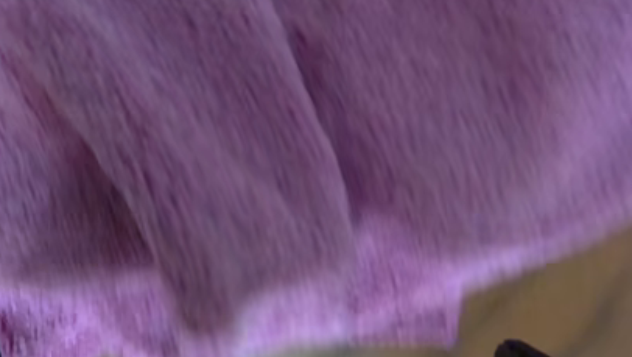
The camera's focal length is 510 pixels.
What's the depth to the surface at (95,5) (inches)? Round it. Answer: 4
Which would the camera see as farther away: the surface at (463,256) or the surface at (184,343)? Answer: surface at (463,256)
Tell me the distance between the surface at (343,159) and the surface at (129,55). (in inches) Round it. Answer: 2
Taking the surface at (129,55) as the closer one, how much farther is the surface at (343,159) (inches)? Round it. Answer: 1
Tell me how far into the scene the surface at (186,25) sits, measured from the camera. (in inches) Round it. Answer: 4
